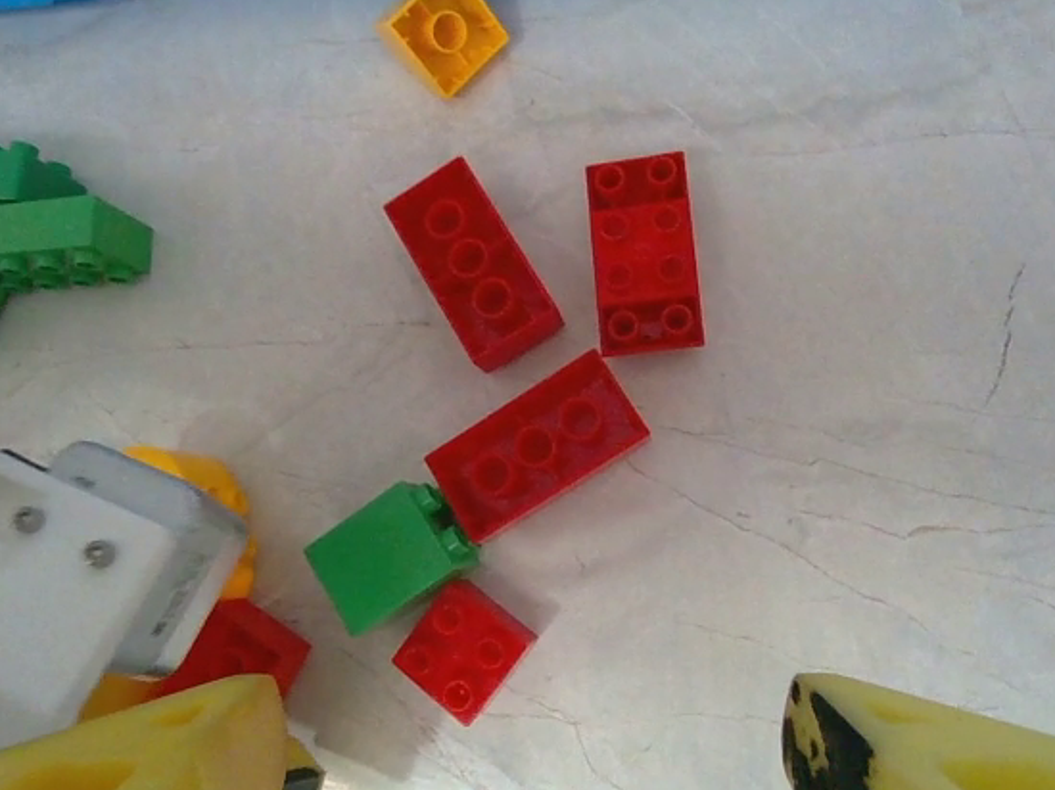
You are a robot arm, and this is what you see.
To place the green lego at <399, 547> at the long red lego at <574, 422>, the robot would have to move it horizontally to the right in the image.
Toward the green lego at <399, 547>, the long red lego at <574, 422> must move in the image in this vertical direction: down.
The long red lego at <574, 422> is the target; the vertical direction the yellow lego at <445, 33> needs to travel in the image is down.
